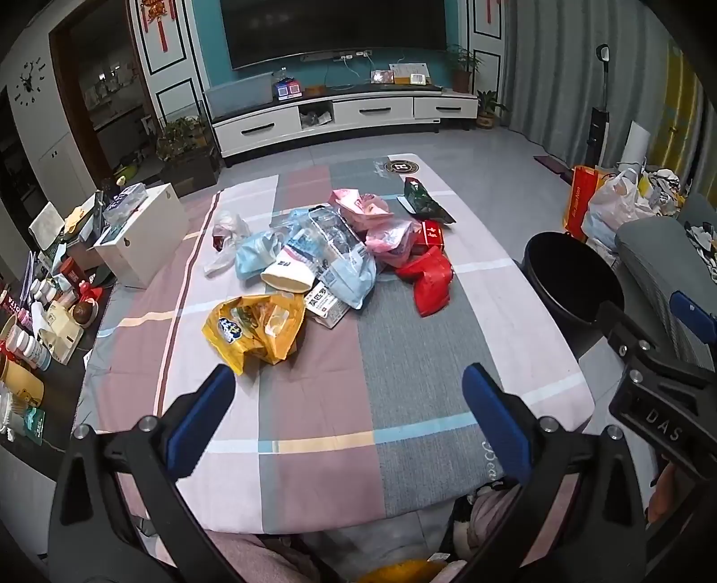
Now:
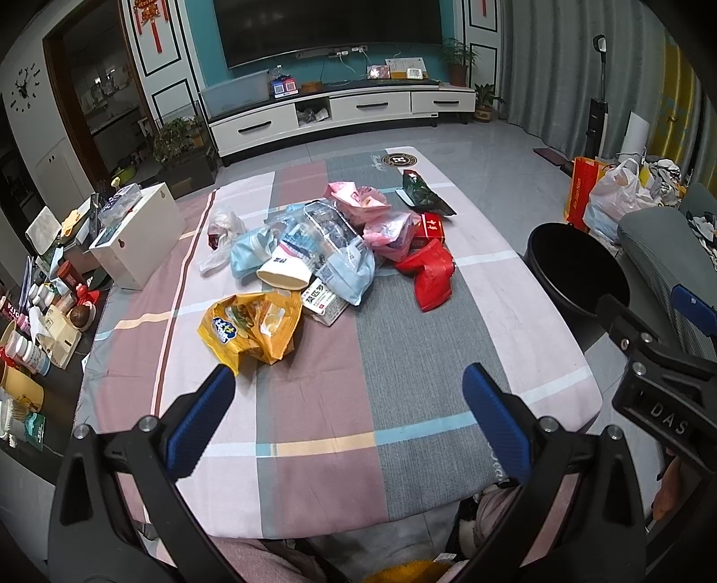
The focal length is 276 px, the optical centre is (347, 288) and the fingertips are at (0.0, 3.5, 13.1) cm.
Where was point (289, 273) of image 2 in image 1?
[293, 277]
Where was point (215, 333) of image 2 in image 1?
[221, 333]
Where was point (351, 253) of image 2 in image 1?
[353, 258]
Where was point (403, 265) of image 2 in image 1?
[404, 271]
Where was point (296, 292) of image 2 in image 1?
[299, 295]
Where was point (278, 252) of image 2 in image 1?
[283, 256]
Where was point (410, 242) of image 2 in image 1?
[411, 249]
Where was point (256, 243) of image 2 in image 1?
[261, 247]
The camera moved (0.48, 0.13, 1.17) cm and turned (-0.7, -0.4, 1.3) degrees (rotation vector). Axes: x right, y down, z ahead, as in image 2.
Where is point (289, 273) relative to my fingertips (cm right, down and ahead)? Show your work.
In image 1: (293, 277)
Lens distortion: small
Without the rotation = (293, 277) rotated by (0.7, 0.4, -1.3) degrees = (295, 275)
Parallax in x = 295 − 289 = 6 px, too small to triangulate
Depth ≈ 33.9 cm
Right of the camera ≈ -7.3 cm
Down from the camera ≈ -1.8 cm
Offset = (right, down, depth) − fingertips = (-7.3, -1.8, 33.9) − (0.0, 3.5, 13.1) = (-7.3, -5.3, 20.8) cm
Between the fingers? no
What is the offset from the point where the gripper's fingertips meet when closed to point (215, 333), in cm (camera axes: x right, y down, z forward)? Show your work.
In image 1: (221, 333)
Lens distortion: small
Without the rotation = (221, 333) rotated by (0.7, 0.4, -1.3) degrees = (225, 332)
Parallax in x = 225 − 215 = 10 px
Pixels from centre = 225 − 347 = -122 px
Depth = (focal length × move right − pixels from centre × move ahead) / parallax = (276 × 0.48 − (-122) × 1.17) / 10 = (132.48 − (-142.74)) / 10 = 275.22 / 10 = 27.5 cm
Right of the camera ≈ -14.4 cm
Down from the camera ≈ 5.0 cm
Offset = (right, down, depth) − fingertips = (-14.4, 5.0, 27.5) − (0.0, 3.5, 13.1) = (-14.4, 1.5, 14.4) cm
Between the fingers? no
